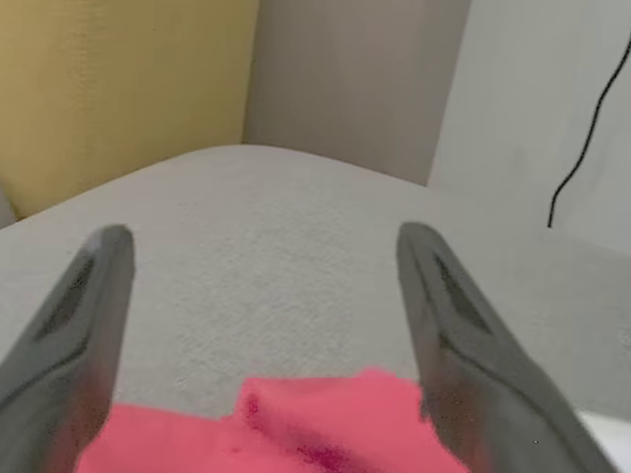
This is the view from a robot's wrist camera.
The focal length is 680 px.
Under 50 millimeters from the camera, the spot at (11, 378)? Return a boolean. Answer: false
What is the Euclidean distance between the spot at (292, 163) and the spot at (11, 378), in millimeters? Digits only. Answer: 506
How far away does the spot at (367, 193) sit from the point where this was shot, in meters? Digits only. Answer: 0.526
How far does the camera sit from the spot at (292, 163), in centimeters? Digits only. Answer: 57.5
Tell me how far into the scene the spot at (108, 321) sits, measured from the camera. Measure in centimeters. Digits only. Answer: 8.9
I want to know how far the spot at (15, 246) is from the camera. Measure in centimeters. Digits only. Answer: 39.2
